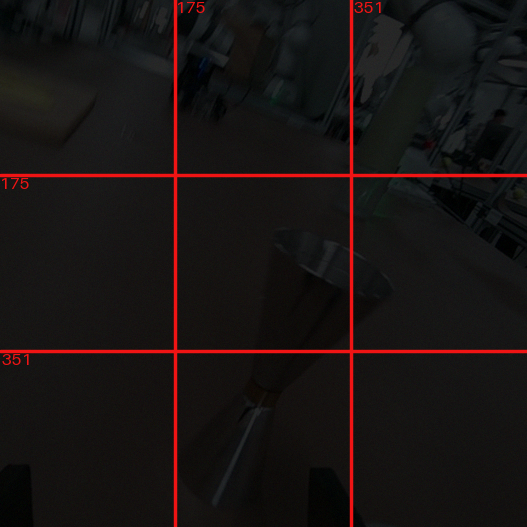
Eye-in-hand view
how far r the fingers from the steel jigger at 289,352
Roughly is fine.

6 centimetres

